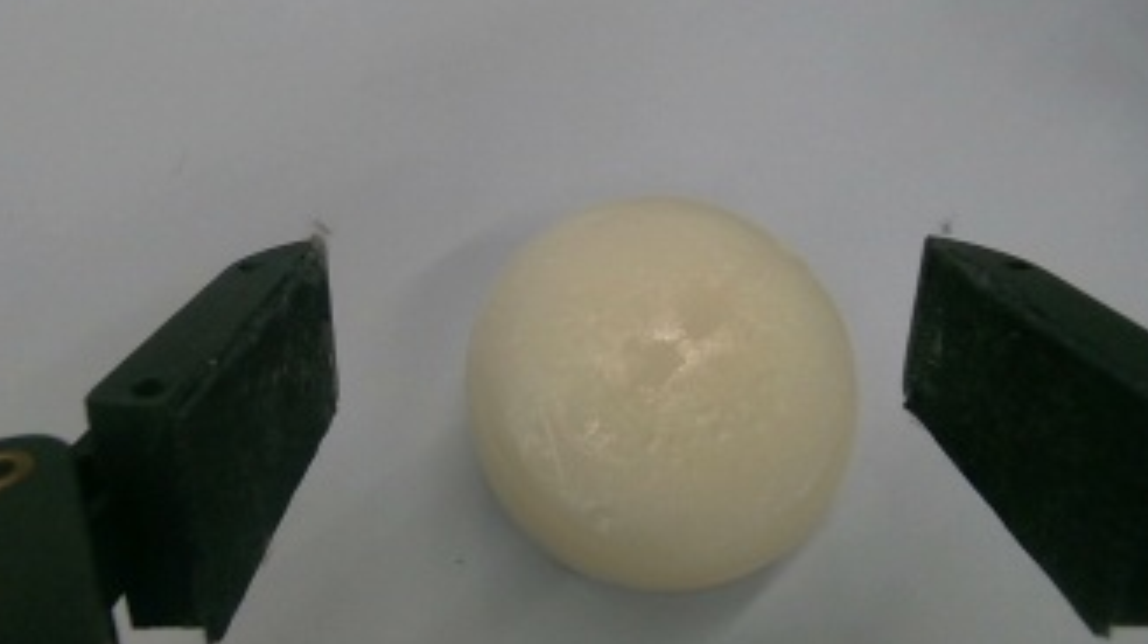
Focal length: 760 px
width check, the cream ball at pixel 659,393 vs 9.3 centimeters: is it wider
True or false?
false

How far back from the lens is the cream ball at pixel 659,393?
approximately 4.6 inches

